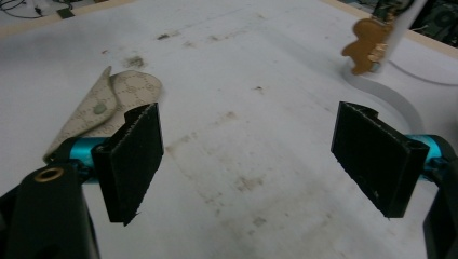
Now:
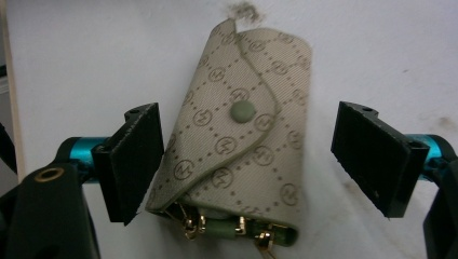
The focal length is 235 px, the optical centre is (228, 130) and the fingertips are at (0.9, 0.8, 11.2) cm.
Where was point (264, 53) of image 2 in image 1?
[124, 83]
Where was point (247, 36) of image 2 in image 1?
[120, 74]
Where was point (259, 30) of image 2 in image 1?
[128, 71]
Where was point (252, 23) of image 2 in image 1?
[138, 68]
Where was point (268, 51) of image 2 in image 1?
[127, 81]
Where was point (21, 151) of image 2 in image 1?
out of view
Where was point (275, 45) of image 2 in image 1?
[132, 79]
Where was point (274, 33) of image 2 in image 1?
[135, 72]
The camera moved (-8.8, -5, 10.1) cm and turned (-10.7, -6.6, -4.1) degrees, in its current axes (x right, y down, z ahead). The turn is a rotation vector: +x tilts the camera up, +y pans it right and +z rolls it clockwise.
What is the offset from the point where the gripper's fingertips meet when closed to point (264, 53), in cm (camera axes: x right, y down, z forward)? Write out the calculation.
Same point in image 1: (124, 83)
Lens distortion: small
Corrected for the turn = (124, 83) rotated by (10.7, 6.6, 4.1) degrees = (155, 32)
Disparity in x = 155 - 264 = -109 px
Pixels from centre = 155 - 228 = -73 px
Depth = (focal length * move right - pixels from centre * move ahead) / disparity = (235 * (-8.8) - (-73) * 10.1) / (-109) = (-2068 - (-737.3)) / (-109) = -1330.7 / (-109) = 12.2 cm
Right of the camera = (x - centre x) * depth / focal length = (264 - 228) * 12.2 / 235 = 1.9 cm
Down from the camera = (y - centre y) * depth / focal length = (53 - 130) * 12.2 / 235 = -4.0 cm
Offset = (right, down, depth) - fingertips = (1.9, -4.0, 12.2) - (0.9, 0.8, 11.2) = (1.0, -4.8, 1.0) cm
Between the fingers? no
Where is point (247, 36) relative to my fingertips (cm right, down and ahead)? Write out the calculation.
Same point in image 1: (120, 74)
Lens distortion: small
Corrected for the turn = (120, 74) rotated by (10.7, 6.6, 4.1) degrees = (151, 22)
Disparity in x = 151 - 247 = -96 px
Pixels from centre = 151 - 228 = -77 px
Depth = (focal length * move right - pixels from centre * move ahead) / disparity = (235 * (-8.8) - (-77) * 10.1) / (-96) = (-2068 - (-777.7)) / (-96) = -1290.3 / (-96) = 13.4 cm
Right of the camera = (x - centre x) * depth / focal length = (247 - 228) * 13.4 / 235 = 1.1 cm
Down from the camera = (y - centre y) * depth / focal length = (36 - 130) * 13.4 / 235 = -5.4 cm
Offset = (right, down, depth) - fingertips = (1.1, -5.4, 13.4) - (0.9, 0.8, 11.2) = (0.2, -6.2, 2.2) cm
Between the fingers? no
